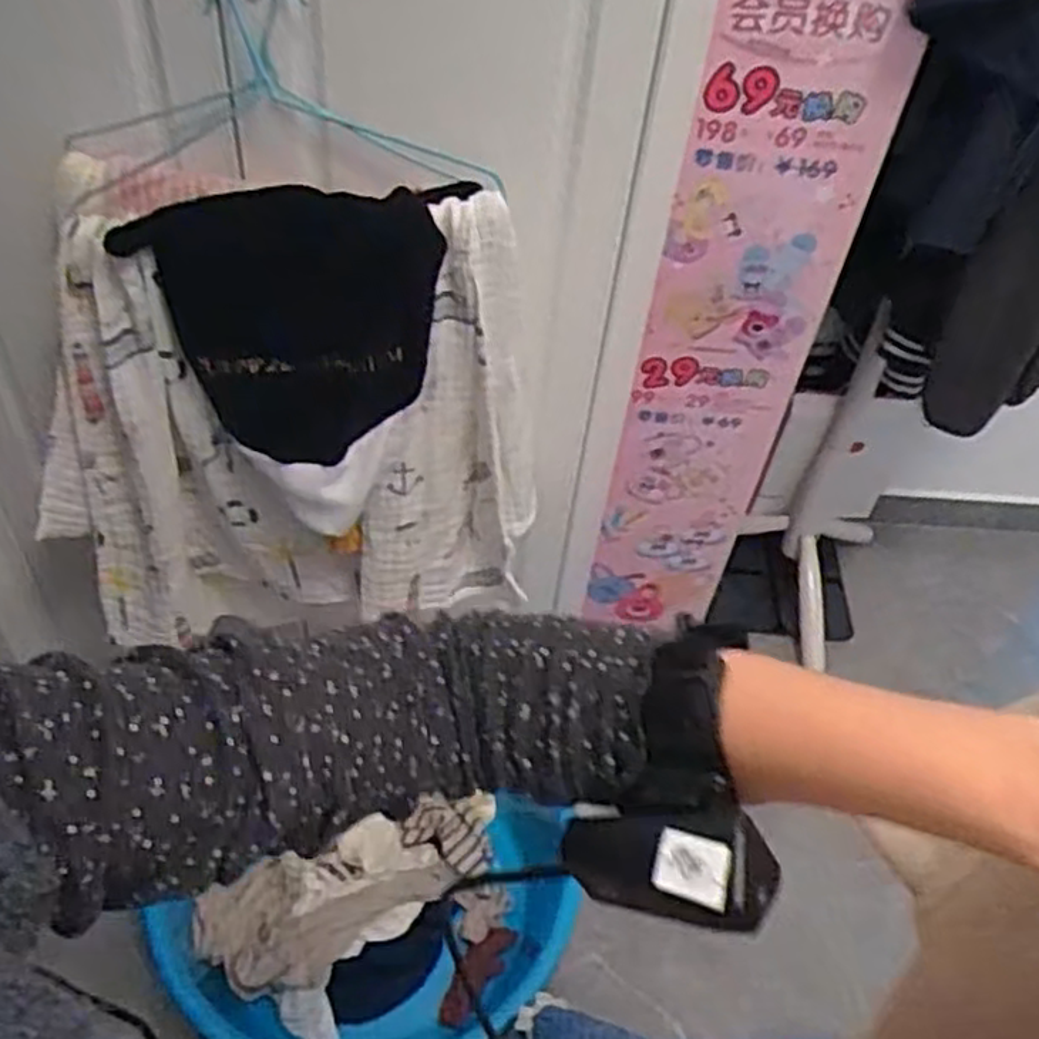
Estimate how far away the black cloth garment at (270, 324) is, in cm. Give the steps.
Edge pixels: (103, 248), (446, 248)
Actual size ≈ 34.9 cm
Size in pixels = 446 - 103 = 343 px
Focal length ≈ 930 px
Depth = focal length · actual size / size in pixels = 930 · 34.9 / 343 = 94.6 cm
